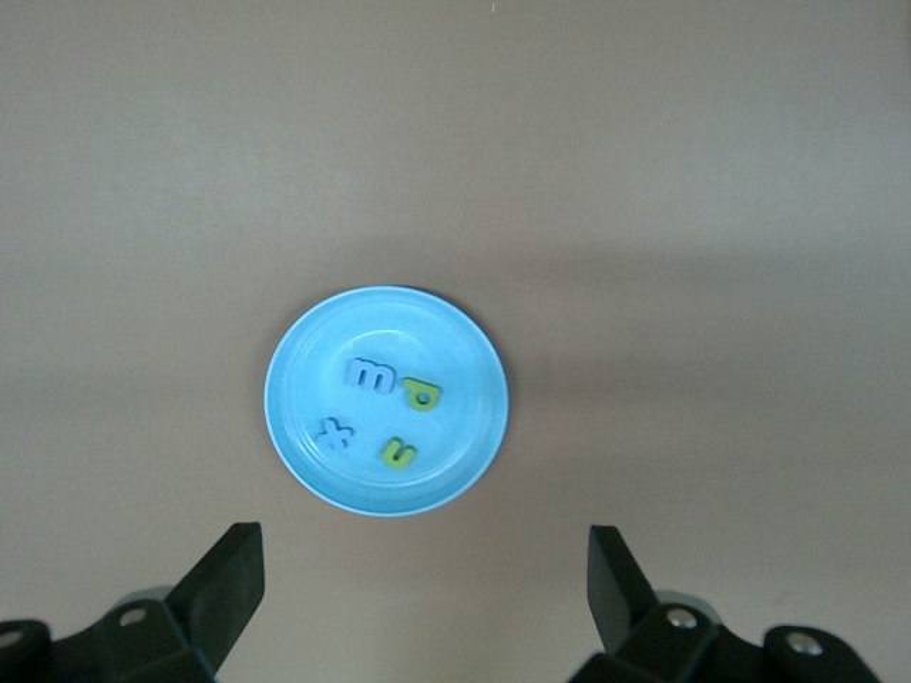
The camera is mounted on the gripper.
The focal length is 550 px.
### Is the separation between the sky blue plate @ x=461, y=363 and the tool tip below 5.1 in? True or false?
False

